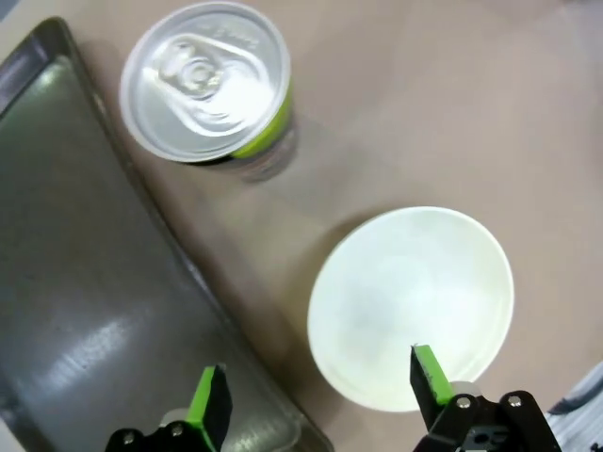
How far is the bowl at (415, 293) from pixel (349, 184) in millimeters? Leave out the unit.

73

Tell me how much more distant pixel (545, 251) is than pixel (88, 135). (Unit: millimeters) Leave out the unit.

36

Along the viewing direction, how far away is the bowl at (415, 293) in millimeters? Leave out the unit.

186

